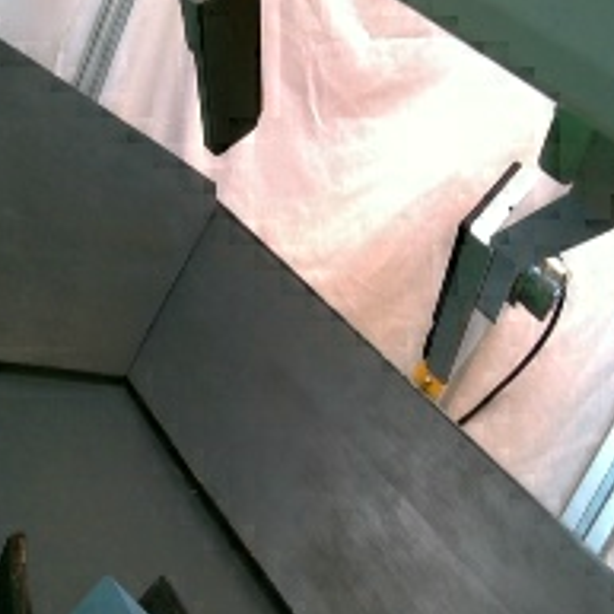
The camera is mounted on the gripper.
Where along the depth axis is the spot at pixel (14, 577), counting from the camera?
7.0 inches
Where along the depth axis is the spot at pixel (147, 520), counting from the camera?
14.1 inches
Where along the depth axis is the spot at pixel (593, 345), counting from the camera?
19.7 inches
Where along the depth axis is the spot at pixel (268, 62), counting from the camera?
30.4 inches
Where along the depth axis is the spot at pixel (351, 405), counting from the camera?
18.4 inches
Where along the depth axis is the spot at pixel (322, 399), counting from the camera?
18.5 inches
